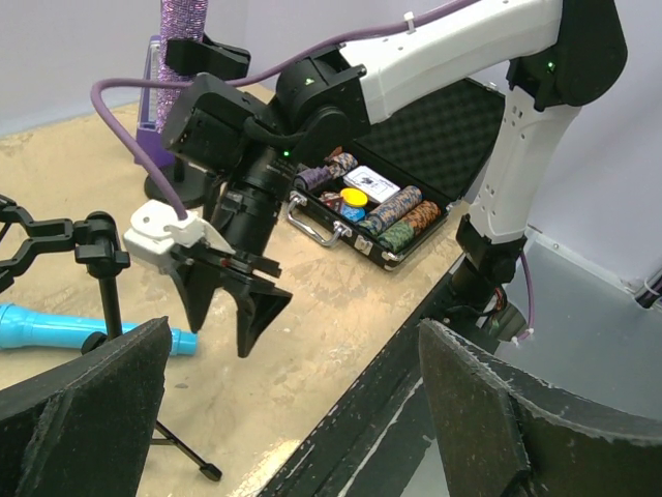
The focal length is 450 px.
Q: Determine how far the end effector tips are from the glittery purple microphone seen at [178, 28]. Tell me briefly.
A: 0.377 m in a straight line.
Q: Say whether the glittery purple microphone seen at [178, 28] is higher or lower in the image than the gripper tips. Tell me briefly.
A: In the image, the glittery purple microphone seen at [178, 28] appears higher than the gripper tips.
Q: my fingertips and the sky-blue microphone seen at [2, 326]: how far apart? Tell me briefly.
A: 0.447 m, roughly.
